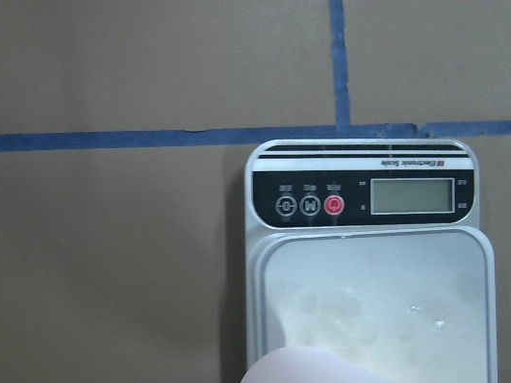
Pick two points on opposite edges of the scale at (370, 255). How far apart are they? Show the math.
True span ≈ 14.7 cm
Edges: (247, 300), (493, 296)
Span in pixels = √((493 - 247)² + (300 - 296)²) = 246 px
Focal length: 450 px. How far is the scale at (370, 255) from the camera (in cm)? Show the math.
Depth = focal length × true span / span in pixels = 450 × 14.7 / 246 = 26.9 cm
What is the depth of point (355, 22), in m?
0.286
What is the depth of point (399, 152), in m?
0.270
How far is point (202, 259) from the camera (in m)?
0.277
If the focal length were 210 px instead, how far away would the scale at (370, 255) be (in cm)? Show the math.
Depth = focal length × true span / span in pixels = 210 × 14.7 / 246 = 12.5 cm
